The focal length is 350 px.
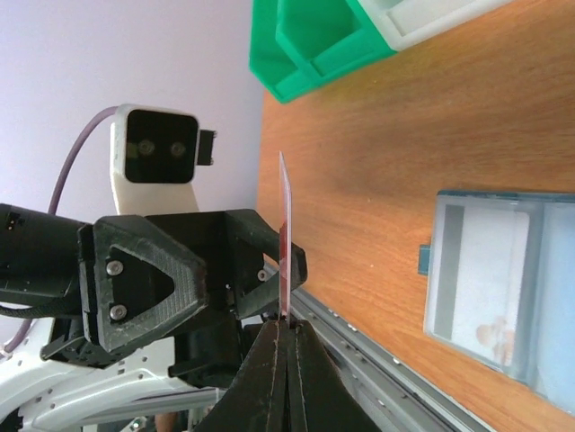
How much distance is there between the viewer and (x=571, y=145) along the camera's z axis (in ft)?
0.566

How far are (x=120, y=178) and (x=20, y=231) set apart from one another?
0.258ft

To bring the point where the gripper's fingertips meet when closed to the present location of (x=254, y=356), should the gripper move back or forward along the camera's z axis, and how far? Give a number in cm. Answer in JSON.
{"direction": "back", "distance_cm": 2.5}

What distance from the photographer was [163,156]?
0.676ft

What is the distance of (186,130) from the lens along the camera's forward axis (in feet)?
0.680

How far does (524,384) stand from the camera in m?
0.184

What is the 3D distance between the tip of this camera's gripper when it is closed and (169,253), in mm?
68

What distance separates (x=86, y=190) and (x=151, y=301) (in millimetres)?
562

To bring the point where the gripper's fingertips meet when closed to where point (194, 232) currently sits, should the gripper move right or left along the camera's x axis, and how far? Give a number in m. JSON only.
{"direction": "left", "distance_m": 0.053}

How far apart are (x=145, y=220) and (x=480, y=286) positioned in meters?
0.186

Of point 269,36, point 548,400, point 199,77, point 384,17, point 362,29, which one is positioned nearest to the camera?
point 548,400

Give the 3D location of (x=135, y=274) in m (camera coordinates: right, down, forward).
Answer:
(-0.073, 0.030, 0.170)

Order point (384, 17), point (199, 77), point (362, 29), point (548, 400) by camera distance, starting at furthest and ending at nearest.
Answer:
point (199, 77) → point (362, 29) → point (384, 17) → point (548, 400)

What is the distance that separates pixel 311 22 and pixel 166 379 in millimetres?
404

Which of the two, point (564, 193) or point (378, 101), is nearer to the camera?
point (564, 193)

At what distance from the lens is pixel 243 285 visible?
0.641 feet

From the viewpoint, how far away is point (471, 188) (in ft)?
0.743

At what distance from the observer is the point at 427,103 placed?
0.871 feet

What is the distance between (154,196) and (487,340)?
210 millimetres

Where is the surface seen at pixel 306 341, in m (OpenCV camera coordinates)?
(0.005, 0.028, 0.078)

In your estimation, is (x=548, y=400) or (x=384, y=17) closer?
(x=548, y=400)

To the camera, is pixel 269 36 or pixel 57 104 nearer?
pixel 269 36

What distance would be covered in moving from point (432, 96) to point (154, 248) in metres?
0.223

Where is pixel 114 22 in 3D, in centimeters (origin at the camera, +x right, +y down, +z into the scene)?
(-30.4, -34.1, 62.4)

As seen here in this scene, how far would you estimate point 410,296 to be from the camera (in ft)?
0.905

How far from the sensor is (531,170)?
0.190 m

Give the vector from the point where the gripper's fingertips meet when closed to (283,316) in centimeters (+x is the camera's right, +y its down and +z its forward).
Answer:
(-0.1, -0.6, 0.0)
